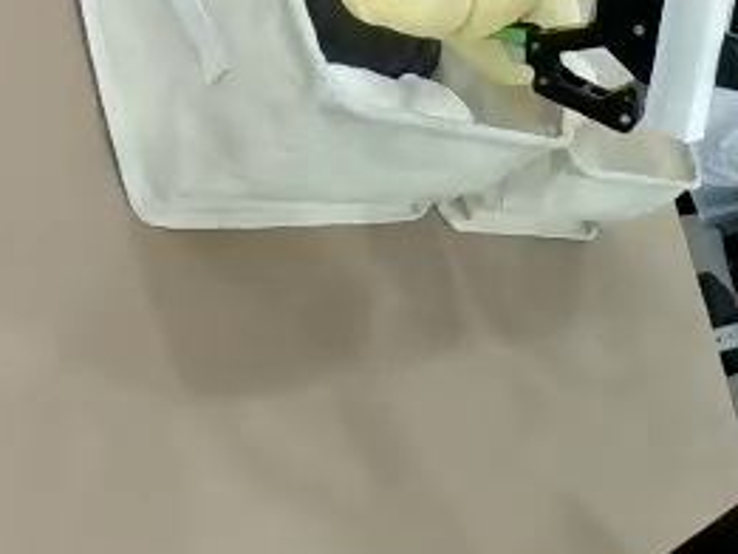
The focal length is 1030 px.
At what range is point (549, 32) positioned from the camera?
1.730ft

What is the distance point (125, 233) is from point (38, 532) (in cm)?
16.7

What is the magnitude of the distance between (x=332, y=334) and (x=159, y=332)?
140 millimetres

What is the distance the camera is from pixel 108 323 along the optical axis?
495 mm

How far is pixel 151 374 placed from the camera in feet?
1.661

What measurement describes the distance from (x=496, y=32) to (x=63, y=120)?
230 mm

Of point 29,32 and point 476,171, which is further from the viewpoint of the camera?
point 476,171

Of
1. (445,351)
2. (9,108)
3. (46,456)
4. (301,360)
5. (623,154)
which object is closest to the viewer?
(46,456)

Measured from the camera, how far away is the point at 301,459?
0.572m

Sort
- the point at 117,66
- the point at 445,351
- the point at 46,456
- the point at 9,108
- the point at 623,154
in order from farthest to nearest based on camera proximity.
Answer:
1. the point at 623,154
2. the point at 445,351
3. the point at 117,66
4. the point at 9,108
5. the point at 46,456

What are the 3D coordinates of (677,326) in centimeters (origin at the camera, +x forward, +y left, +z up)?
(111.7, -34.6, -5.2)

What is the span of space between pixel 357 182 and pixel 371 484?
7.17 inches

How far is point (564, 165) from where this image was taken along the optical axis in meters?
0.724

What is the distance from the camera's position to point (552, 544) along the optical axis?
75.6cm

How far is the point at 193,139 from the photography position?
51.5cm

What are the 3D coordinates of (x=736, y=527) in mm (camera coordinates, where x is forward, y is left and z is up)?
(1974, -758, -507)

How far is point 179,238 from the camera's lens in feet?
1.820

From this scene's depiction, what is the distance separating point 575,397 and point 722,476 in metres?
0.348

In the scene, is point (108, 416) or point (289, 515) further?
point (289, 515)

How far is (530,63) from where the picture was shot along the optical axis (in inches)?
21.32

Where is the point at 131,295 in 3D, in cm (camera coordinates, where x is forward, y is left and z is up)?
(51.4, 12.1, -0.8)

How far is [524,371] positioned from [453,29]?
36.9cm

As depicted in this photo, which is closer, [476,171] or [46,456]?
[46,456]
